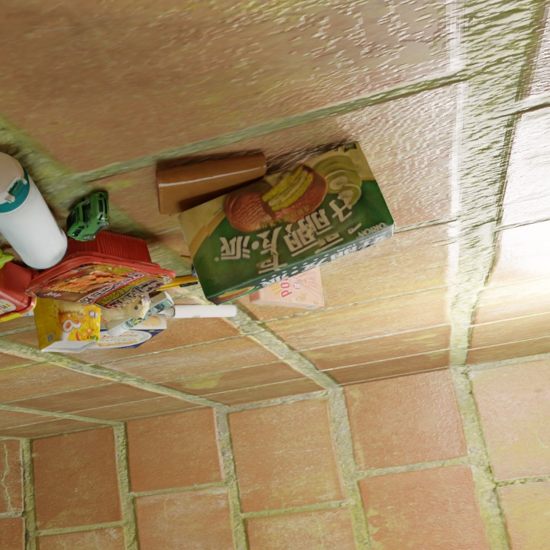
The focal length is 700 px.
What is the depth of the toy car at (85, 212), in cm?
89.3
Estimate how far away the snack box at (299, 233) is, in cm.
84.8
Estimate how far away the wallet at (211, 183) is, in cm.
86.1
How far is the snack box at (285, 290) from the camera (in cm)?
120.4
